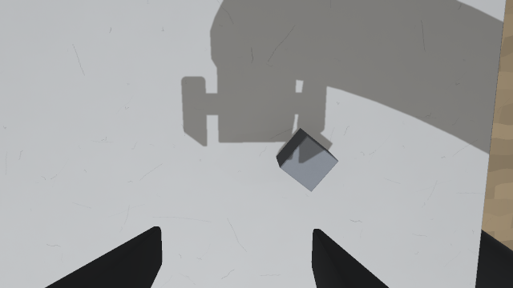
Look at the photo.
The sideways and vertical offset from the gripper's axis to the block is 4.1 centimeters to the right and 1.8 centimeters up.
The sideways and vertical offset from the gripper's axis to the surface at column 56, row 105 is 14.0 centimeters to the left and 5.5 centimeters up.
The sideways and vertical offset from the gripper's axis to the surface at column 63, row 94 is 13.4 centimeters to the left and 6.3 centimeters up.
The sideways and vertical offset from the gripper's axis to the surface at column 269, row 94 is 1.6 centimeters to the right and 6.3 centimeters up.
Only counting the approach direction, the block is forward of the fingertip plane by 9.1 centimeters.
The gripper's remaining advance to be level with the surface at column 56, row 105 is 10.8 centimeters.
